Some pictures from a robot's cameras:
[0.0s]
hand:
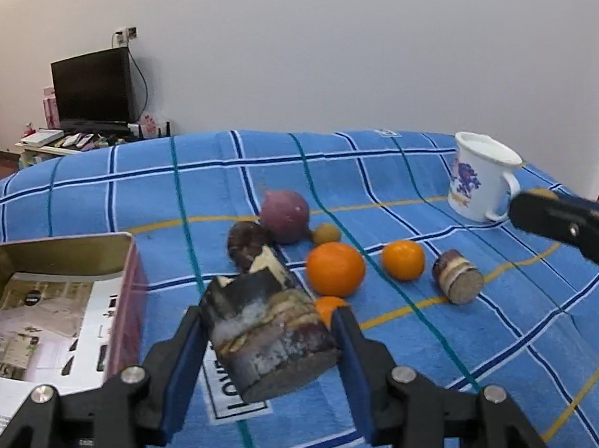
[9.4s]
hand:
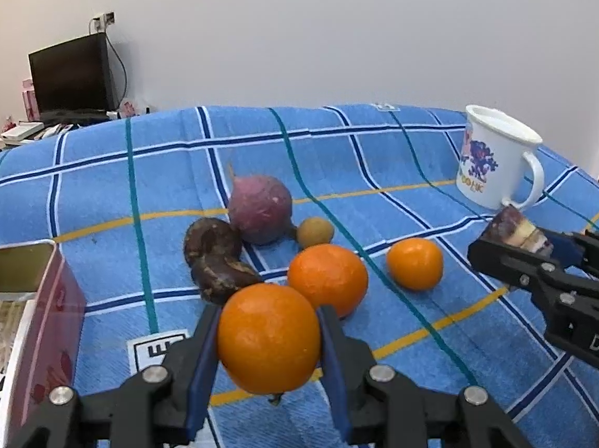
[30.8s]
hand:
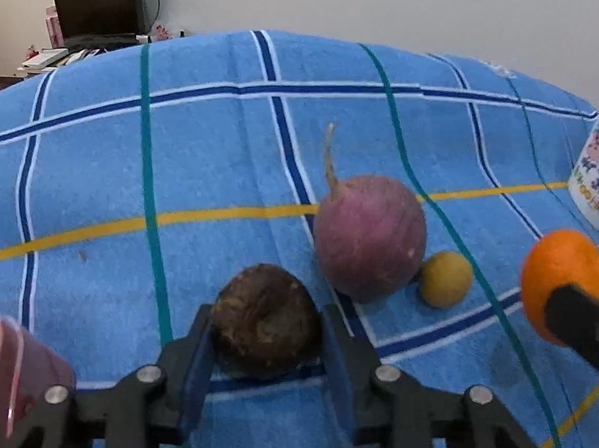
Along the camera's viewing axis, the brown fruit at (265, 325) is 4.0 in out.
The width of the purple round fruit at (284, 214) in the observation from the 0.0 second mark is 1.8 in.
